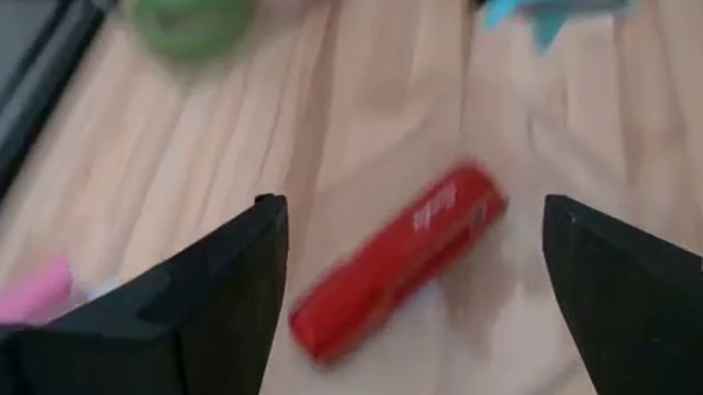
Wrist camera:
What's the range from the camera to the red stapler at [397, 261]? In millimeters, please. Just the number.
340

